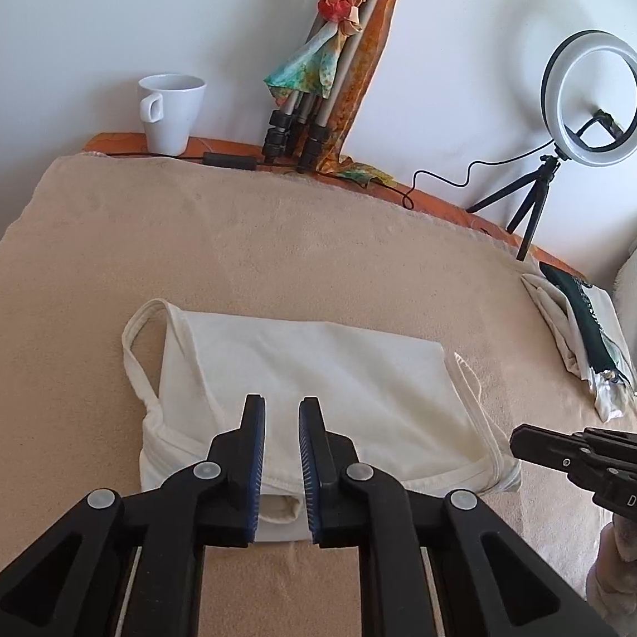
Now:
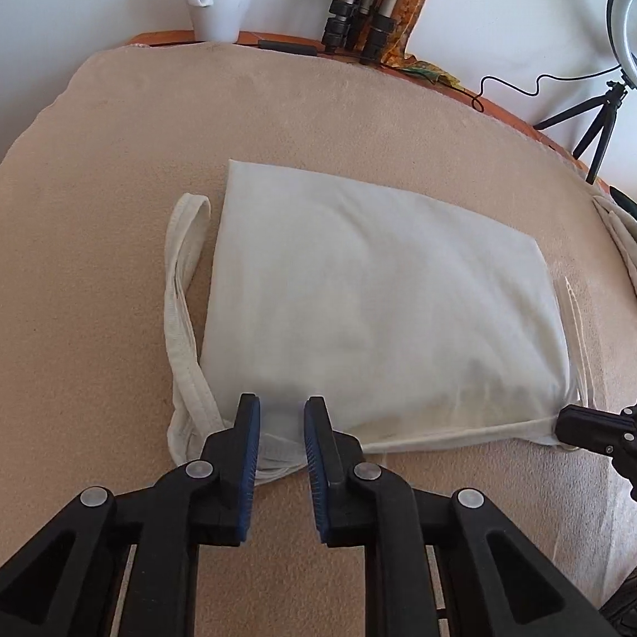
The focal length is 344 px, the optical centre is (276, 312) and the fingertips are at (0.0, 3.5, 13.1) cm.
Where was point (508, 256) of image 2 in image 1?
[409, 366]
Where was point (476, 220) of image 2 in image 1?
[380, 338]
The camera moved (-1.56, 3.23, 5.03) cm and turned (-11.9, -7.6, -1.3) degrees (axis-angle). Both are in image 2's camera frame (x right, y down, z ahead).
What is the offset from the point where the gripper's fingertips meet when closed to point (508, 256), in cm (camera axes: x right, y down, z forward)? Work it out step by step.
In image 1: (409, 366)
Lens distortion: too large to triangulate
Depth ≈ 18.6 cm
Right of the camera ≈ 15.3 cm
Down from the camera ≈ -3.7 cm
From the fingertips = (right, down, depth) − fingertips = (15.3, -3.7, 18.6) − (0.0, 3.5, 13.1) = (15.3, -7.2, 5.5) cm
Between the fingers? no
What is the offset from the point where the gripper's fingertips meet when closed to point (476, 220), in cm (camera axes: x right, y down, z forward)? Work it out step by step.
In image 1: (380, 338)
Lens distortion: too large to triangulate
Depth ≈ 19.5 cm
Right of the camera ≈ 13.3 cm
Down from the camera ≈ -6.2 cm
From the fingertips = (right, down, depth) − fingertips = (13.3, -6.2, 19.5) − (0.0, 3.5, 13.1) = (13.3, -9.7, 6.4) cm
Between the fingers? no
